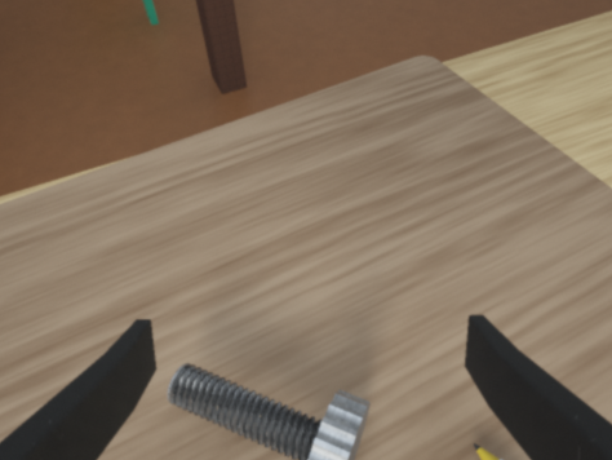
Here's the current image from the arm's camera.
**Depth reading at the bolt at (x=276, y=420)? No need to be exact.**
The bolt at (x=276, y=420) sits about 8 inches away.

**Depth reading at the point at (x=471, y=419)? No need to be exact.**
The point at (x=471, y=419) sits about 9 inches away.

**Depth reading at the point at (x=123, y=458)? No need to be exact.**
The point at (x=123, y=458) sits about 9 inches away.

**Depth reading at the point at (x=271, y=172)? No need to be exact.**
The point at (x=271, y=172) sits about 14 inches away.

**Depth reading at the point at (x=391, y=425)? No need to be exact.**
The point at (x=391, y=425) sits about 9 inches away.

